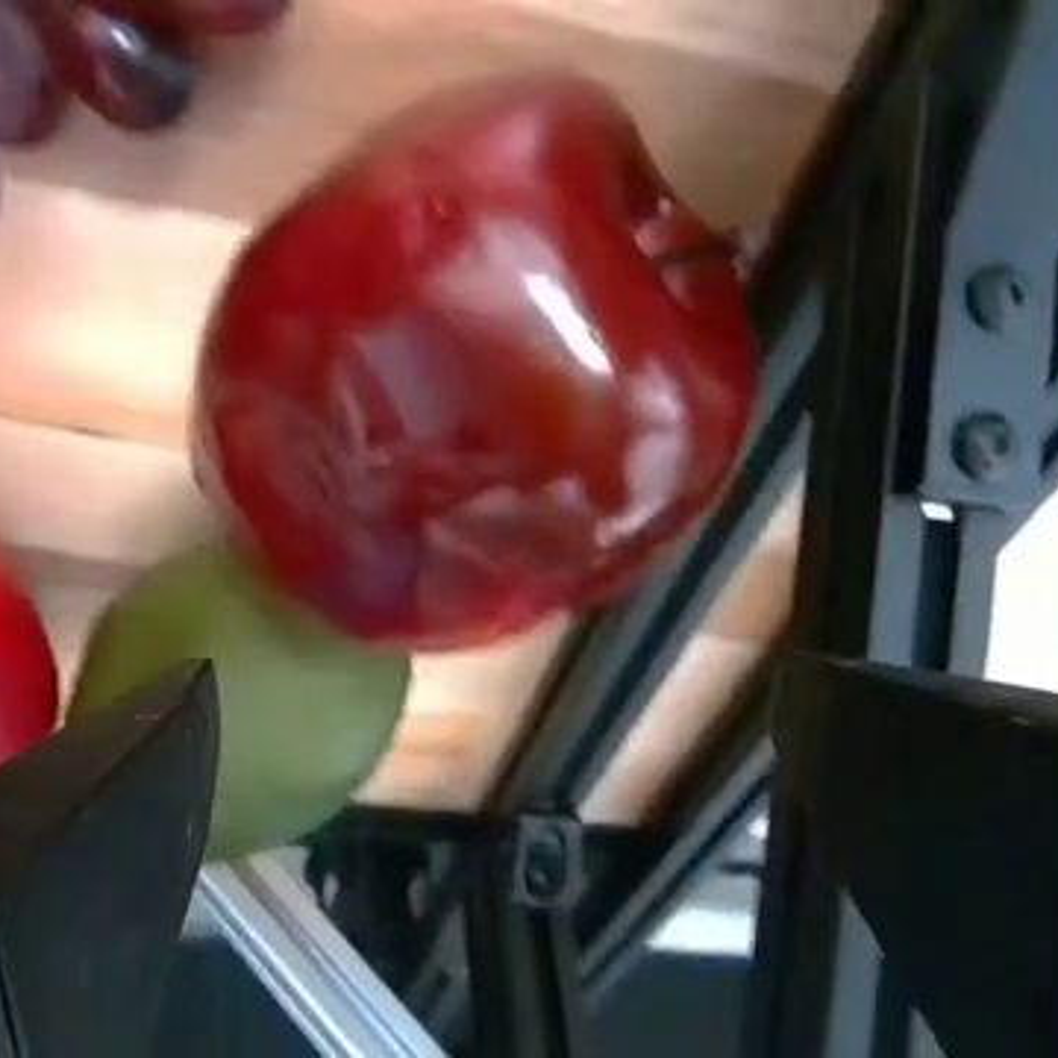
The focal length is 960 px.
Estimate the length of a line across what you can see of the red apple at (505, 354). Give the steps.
Real size ≈ 7.8 cm
Edges: (258, 548), (689, 212)
Apparent size = √((689 - 258)² + (548 - 212)²) = 546 px
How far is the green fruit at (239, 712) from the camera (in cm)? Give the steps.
Real size ≈ 6.1 cm
Edges: (97, 621), (356, 788)
Apparent size = √((356 - 97)² + (788 - 621)²) = 308 px
Depth = focal length · real size / apparent size = 960 · 6.1 / 308 = 19.0 cm
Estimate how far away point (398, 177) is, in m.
0.120
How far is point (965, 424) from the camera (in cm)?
13.3
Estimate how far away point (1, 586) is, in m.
0.179
